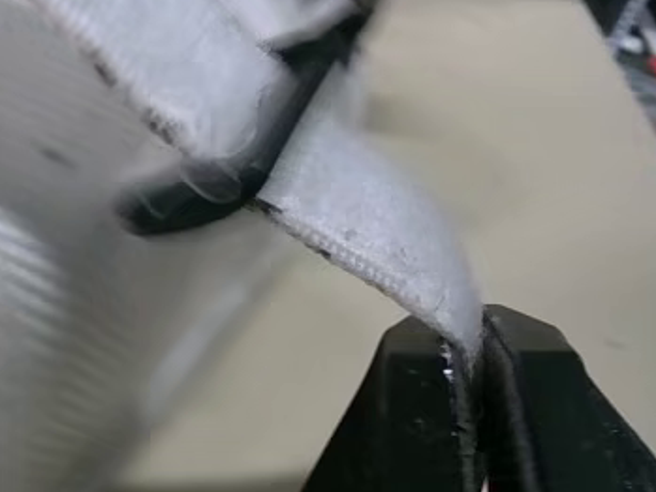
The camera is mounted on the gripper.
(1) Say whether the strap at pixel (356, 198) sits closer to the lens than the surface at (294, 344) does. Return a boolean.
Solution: True
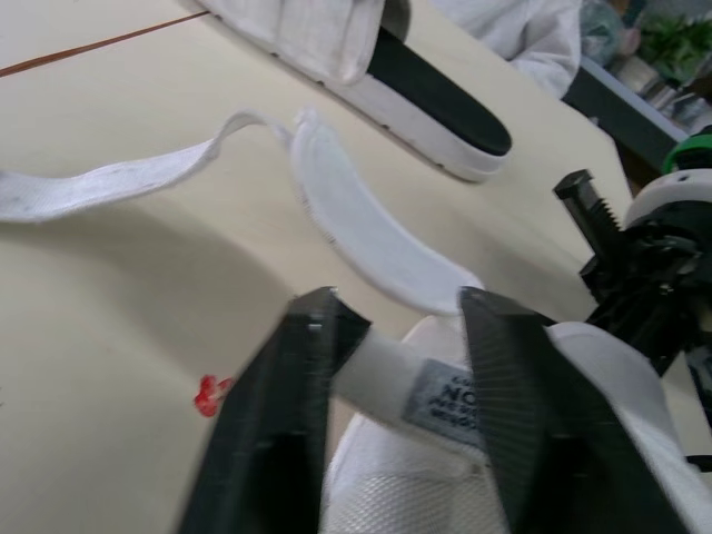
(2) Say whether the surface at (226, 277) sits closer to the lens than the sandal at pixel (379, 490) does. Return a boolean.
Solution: False
